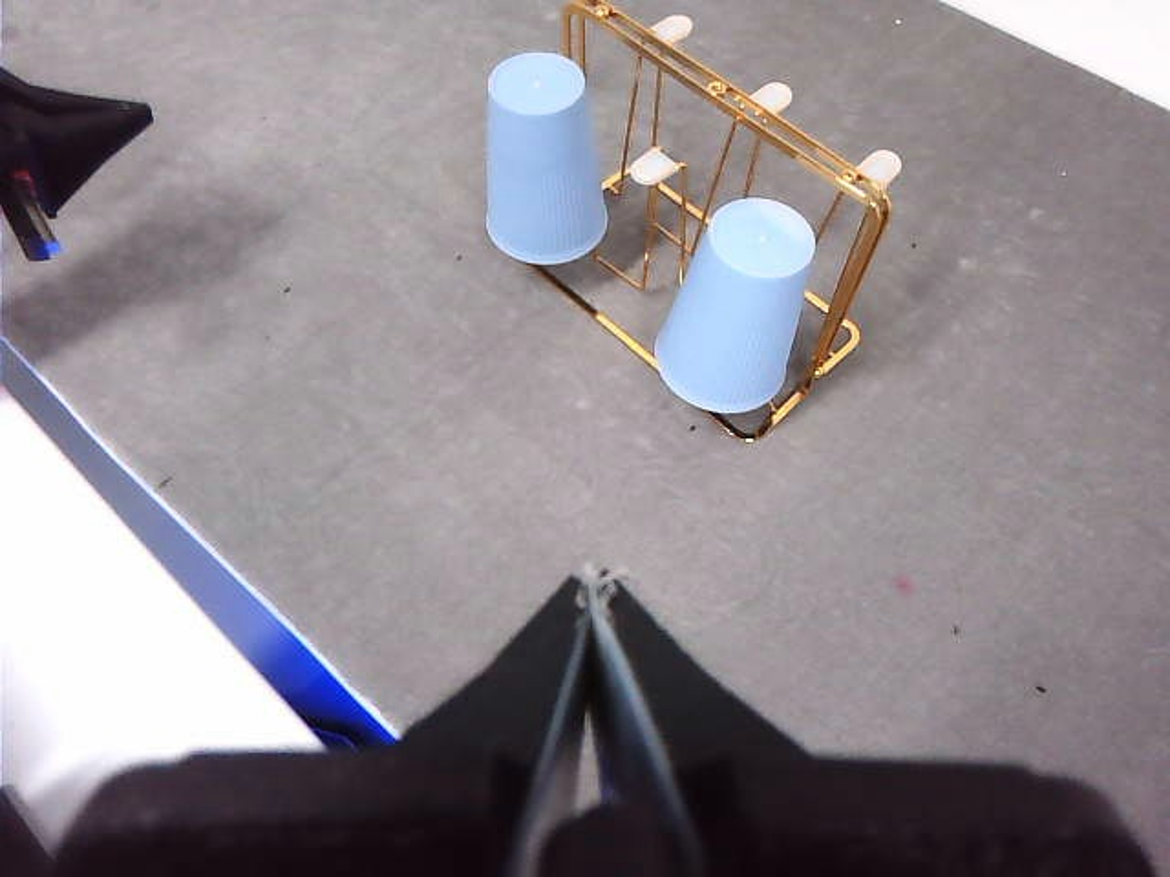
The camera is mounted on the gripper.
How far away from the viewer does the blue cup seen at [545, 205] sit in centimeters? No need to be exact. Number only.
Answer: 49
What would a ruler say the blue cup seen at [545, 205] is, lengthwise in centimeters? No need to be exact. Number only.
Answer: 12
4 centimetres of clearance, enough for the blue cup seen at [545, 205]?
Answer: No
